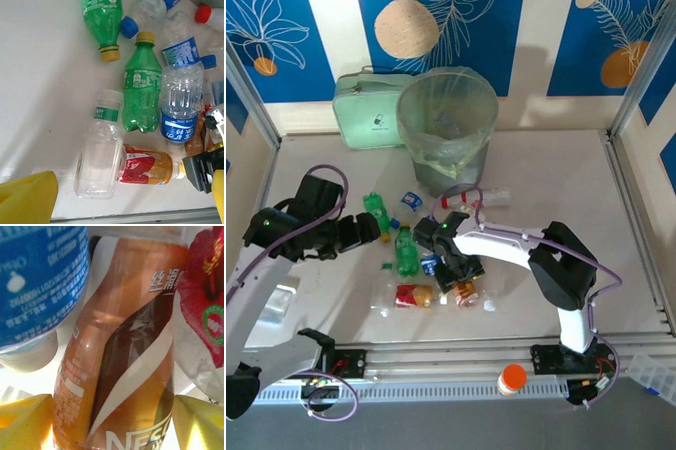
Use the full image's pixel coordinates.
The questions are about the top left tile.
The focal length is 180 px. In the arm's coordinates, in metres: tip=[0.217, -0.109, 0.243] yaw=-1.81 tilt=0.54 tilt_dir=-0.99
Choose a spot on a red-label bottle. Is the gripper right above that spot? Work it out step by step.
Red-label bottle: at (145, 167)
Where the gripper would land: (81, 125)
Error right in the image ≈ 0.089 m
Error up in the image ≈ -0.065 m
Image right, in the arm's axes = (cos(yaw), sin(yaw)) = (cos(-1.81), sin(-1.81)) = (-0.237, -0.972)
Image up, in the arm's axes = (-sin(yaw), cos(yaw)) = (0.972, -0.237)
Move = error right × image right + error up × image up = 0.089 × (-0.237, -0.972) + (-0.065) × (0.972, -0.237) = (-0.084, -0.071) m
Goal = tip + move = (0.217, -0.109) + (-0.084, -0.071) = (0.133, -0.180) m
Length of the move = √((-0.084)² + (-0.071)²) = 0.110 m
Lined up (within 0.02 m)? 0.110 ≥ 0.02, so no
